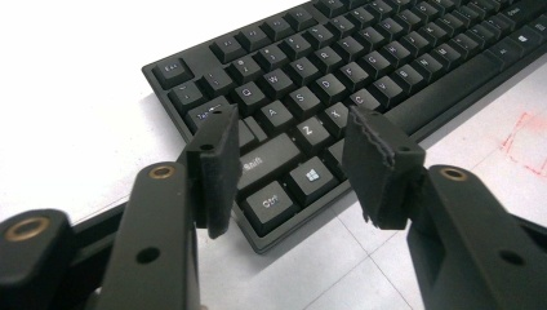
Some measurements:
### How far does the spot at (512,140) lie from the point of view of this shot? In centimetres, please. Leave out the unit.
17.2

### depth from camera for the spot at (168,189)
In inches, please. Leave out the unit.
2.7

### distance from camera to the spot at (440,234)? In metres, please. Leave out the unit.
0.064

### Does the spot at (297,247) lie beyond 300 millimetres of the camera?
No

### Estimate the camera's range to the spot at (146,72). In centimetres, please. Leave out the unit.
16.1

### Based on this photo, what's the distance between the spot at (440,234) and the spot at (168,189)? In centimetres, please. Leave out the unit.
6.6

